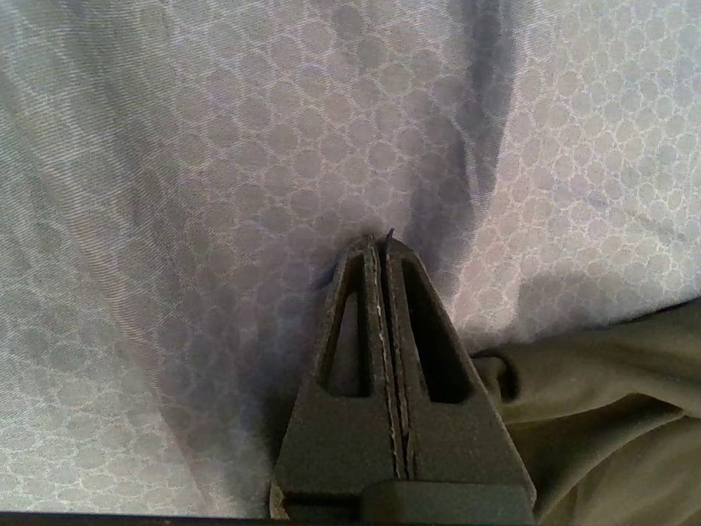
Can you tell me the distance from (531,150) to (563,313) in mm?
56

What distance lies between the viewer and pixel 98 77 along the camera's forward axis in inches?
3.82

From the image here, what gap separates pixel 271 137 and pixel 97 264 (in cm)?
5.0

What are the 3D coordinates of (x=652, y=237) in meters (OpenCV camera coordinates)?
(0.102, -0.008, 0.163)

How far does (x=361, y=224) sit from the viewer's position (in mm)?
127

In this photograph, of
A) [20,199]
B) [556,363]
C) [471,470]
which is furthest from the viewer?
[556,363]

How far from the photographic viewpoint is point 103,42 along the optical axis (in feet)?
0.31

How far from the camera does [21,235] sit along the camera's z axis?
0.325 feet

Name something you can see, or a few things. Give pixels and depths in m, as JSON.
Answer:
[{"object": "garment", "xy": [671, 410], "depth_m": 0.165}]

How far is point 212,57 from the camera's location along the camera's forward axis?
0.343ft

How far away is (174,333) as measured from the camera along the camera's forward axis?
116 mm

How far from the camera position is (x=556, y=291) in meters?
0.15

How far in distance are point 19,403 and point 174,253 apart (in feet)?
0.16

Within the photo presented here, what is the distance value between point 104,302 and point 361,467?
0.07m

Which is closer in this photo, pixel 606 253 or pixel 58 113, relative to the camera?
pixel 58 113

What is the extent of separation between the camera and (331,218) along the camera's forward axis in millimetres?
124

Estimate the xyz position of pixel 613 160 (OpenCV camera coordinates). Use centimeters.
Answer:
(8.3, -3.2, 15.1)

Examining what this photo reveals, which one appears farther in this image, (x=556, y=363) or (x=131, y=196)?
(x=556, y=363)
